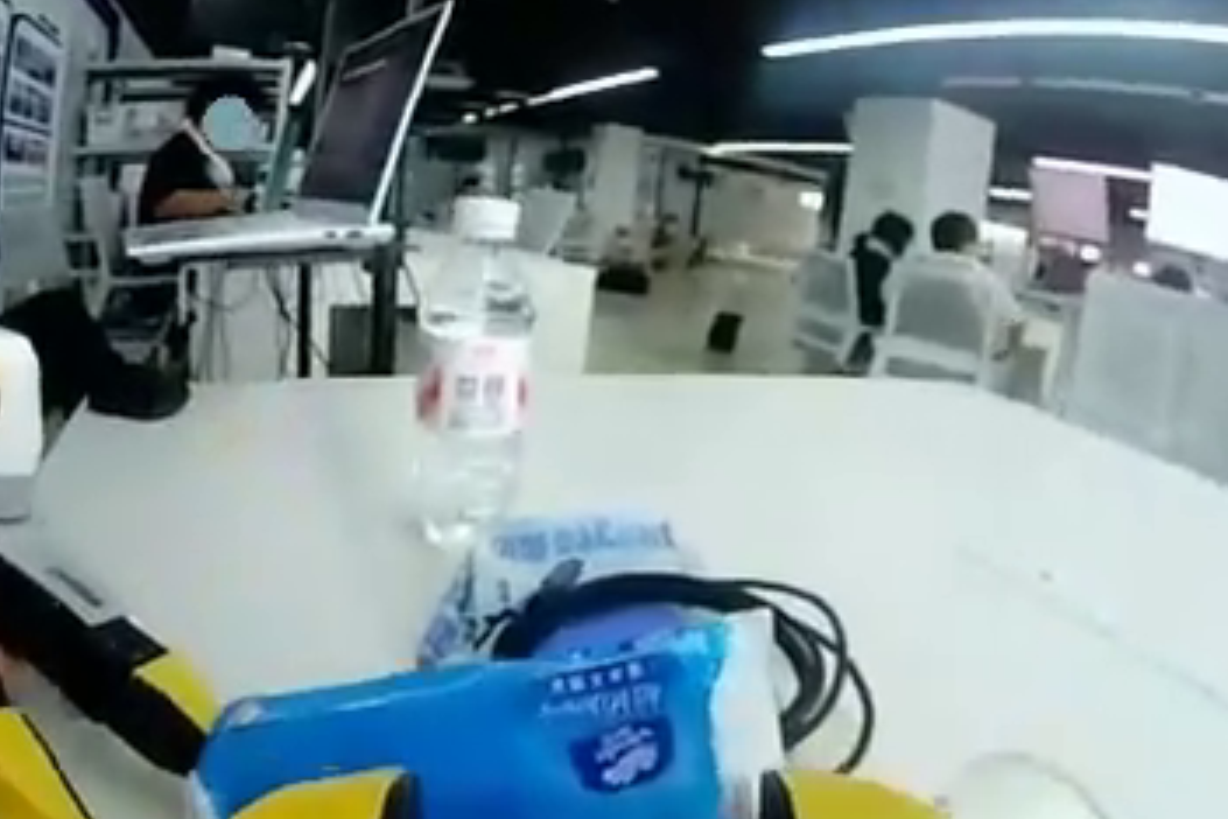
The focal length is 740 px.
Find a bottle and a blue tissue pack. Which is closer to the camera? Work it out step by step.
Bottle: at (474, 400), depth ≈ 35.0 cm
Blue tissue pack: at (589, 785), depth ≈ 11.7 cm
Depths: 11.7 < 35.0
Closer: blue tissue pack
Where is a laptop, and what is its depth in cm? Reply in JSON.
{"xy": [341, 204], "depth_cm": 73.8}
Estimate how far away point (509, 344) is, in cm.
34.9
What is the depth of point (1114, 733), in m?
0.255
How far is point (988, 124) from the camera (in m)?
4.519
